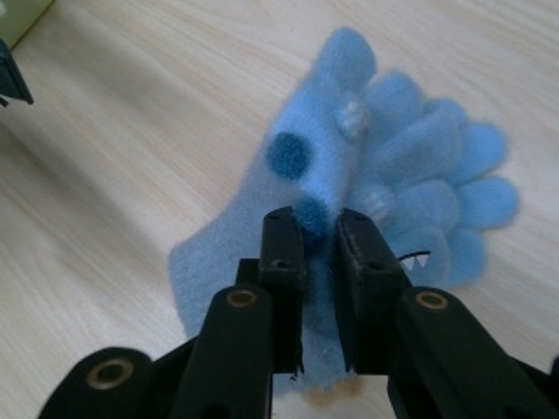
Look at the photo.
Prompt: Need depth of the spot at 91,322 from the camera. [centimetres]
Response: 18.2 centimetres

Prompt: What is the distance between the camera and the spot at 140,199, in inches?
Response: 7.5 inches

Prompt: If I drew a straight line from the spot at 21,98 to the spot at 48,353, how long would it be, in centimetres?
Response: 12.2 centimetres

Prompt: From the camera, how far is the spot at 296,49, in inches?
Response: 7.4 inches

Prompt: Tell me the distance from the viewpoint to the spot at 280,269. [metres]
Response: 0.070 metres

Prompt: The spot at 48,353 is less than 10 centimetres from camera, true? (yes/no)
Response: No

